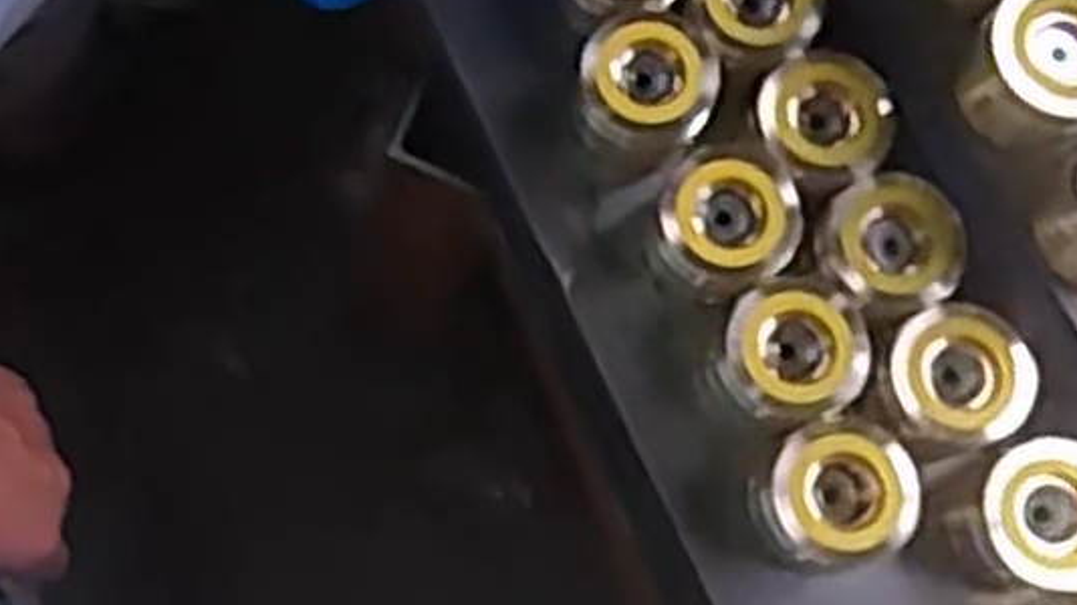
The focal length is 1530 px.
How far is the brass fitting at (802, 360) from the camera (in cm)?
45.7
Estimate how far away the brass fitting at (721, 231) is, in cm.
45.9
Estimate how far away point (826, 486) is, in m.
0.420
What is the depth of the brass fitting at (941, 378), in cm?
44.7
